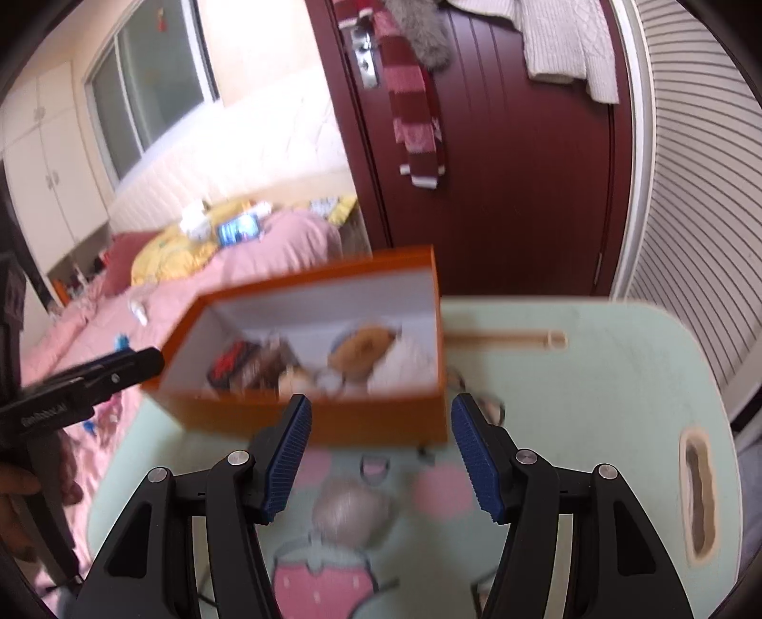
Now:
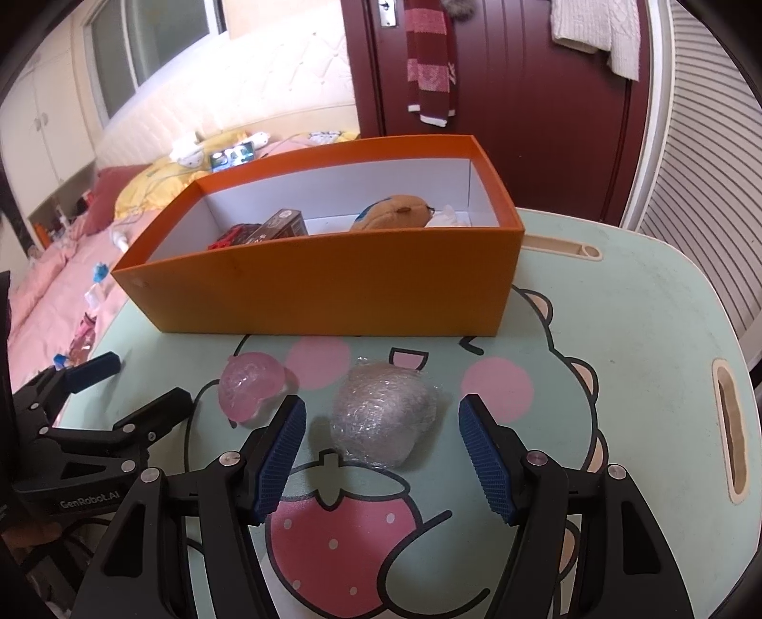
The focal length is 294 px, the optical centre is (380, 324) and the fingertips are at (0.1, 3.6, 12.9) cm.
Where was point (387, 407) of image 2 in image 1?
[353, 509]
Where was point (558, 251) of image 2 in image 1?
[521, 347]
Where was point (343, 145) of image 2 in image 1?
[319, 265]
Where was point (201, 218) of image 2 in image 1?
[209, 324]
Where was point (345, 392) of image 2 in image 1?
[323, 497]
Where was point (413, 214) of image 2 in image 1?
[374, 349]
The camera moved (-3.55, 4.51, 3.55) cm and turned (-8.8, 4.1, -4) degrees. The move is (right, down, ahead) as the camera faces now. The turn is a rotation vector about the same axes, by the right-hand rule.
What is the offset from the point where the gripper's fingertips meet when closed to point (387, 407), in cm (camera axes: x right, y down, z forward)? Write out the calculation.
Match in image 1: (353, 509)
Lens distortion: too large to triangulate
Depth by eye: about 10.1 cm
Right of the camera = (x - centre x) * depth / focal length = (387 - 380) * 10.1 / 294 = 0.2 cm
Down from the camera = (y - centre y) * depth / focal length = (407 - 324) * 10.1 / 294 = 2.9 cm
Offset = (right, down, depth) - fingertips = (0.2, 2.9, 10.1) - (0.1, 3.6, 12.9) = (0.1, -0.7, -2.8) cm
Would closing now pinch that exact spot? maybe
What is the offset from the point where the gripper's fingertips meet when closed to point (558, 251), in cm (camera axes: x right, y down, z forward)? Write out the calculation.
Match in image 1: (521, 347)
Lens distortion: too large to triangulate
Depth by eye: about 18.5 cm
Right of the camera: about 13.3 cm
Down from the camera: about -5.5 cm
Offset = (right, down, depth) - fingertips = (13.3, -5.5, 18.5) - (0.1, 3.6, 12.9) = (13.2, -9.1, 5.6) cm
Would closing now pinch that exact spot? no
